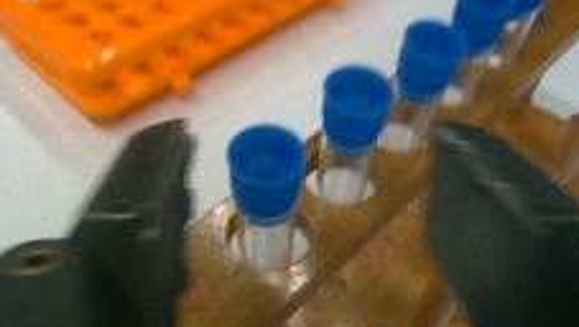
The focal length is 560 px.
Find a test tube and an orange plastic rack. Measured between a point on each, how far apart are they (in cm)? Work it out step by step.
Test tube: at (358, 93), depth ≈ 13.3 cm
Orange plastic rack: at (126, 8), depth ≈ 30.1 cm
Difference across the image ≈ 11.1 cm
Depth difference = 30.1 - 13.3 = 16.8 cm
Straight-line distance = √(difference across the image² + depth difference²) = √(11.1² + 16.8²) = 20.1 cm
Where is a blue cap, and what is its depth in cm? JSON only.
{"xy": [263, 154], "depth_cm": 10.9}
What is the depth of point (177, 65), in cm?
31.0
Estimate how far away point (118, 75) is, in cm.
29.7
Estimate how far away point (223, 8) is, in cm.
30.8
